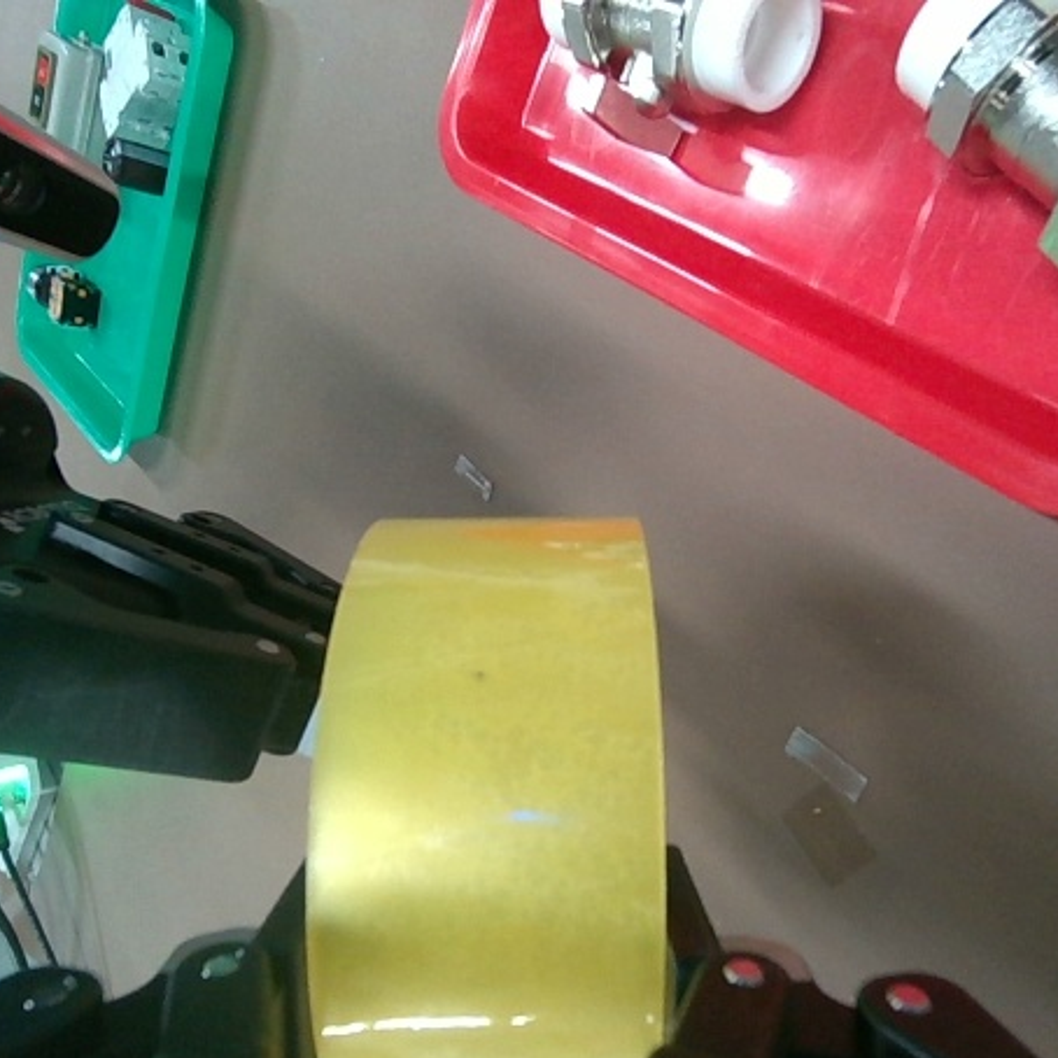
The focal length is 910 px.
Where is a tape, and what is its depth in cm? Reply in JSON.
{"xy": [490, 926], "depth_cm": 12.1}
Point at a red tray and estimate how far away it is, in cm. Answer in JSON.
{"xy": [809, 231], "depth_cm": 30.6}
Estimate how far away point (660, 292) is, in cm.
32.2
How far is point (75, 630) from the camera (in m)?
0.17
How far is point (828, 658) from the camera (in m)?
0.31
